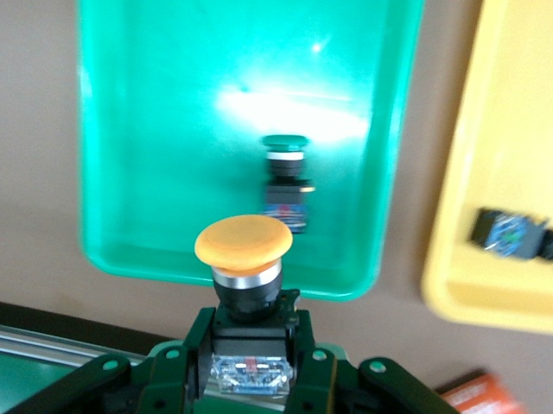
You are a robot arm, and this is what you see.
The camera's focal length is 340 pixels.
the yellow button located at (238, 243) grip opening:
3.9 cm
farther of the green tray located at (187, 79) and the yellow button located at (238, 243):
the green tray
